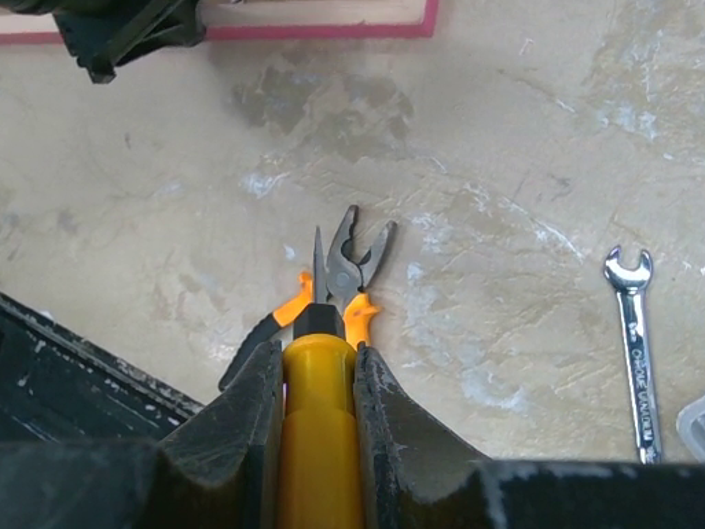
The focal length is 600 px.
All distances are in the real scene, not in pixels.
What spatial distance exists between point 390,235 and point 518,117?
0.290 ft

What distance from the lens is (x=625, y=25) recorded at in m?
0.288

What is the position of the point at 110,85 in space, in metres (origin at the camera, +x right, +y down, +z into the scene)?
(-0.171, -0.126, 0.411)

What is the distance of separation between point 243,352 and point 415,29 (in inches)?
8.09

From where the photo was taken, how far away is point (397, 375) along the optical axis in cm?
32.2

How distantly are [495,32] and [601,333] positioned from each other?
0.530 feet

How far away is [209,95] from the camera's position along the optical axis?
378 millimetres

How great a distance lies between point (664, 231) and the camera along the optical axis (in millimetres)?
278

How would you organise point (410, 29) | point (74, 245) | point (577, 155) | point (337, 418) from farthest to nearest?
point (74, 245) > point (410, 29) > point (577, 155) > point (337, 418)

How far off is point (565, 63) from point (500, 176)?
0.063 m

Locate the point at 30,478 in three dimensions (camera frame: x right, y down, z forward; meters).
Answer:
(-0.018, 0.012, 0.033)

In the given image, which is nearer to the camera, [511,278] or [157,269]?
[511,278]

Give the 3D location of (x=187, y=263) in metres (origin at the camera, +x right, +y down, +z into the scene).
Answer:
(-0.106, -0.001, 0.378)

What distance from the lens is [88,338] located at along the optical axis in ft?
1.333

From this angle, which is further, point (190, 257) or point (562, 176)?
point (190, 257)

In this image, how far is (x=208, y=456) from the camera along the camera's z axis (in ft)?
0.255

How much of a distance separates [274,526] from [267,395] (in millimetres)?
25

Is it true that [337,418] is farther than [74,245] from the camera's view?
No

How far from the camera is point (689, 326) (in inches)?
10.70

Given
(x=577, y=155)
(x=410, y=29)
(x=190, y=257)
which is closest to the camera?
(x=577, y=155)

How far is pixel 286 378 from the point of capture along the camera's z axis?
0.121 metres

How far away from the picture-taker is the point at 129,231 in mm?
397

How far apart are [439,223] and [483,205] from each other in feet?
0.080
